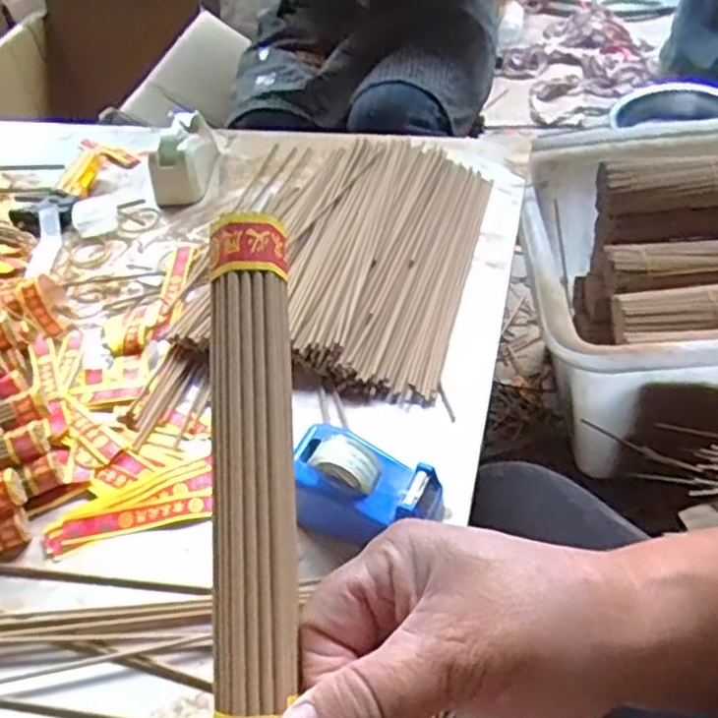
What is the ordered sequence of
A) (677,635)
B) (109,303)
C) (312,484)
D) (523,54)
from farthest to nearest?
1. (523,54)
2. (109,303)
3. (312,484)
4. (677,635)

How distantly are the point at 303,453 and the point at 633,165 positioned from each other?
70.2 cm

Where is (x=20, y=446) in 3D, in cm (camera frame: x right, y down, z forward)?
(-24.1, 6.2, 52.6)

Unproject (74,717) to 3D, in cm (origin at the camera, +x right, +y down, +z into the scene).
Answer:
(-16.4, 20.7, 42.6)

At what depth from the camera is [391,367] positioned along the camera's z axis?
581 millimetres

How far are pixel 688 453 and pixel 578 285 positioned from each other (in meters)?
0.398

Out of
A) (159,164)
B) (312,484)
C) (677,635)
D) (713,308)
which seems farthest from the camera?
(713,308)

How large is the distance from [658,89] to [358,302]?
1.192 meters

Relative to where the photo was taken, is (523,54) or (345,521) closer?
(345,521)

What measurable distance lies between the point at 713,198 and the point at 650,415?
13.37 inches

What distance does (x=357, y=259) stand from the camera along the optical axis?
65.9 centimetres

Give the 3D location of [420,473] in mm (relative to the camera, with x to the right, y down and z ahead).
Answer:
(39, 72, 464)

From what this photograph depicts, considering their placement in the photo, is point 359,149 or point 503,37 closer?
point 359,149

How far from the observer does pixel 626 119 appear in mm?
1524

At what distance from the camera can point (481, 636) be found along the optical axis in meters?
0.203

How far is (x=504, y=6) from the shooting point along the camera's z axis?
1983mm

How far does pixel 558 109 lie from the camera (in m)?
1.640

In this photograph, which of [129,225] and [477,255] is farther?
[129,225]

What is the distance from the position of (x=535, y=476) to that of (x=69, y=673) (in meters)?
0.345

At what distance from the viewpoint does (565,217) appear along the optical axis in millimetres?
1052

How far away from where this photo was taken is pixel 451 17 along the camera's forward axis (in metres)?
1.112

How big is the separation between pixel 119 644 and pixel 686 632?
0.351 meters

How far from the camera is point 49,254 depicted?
2.485 ft
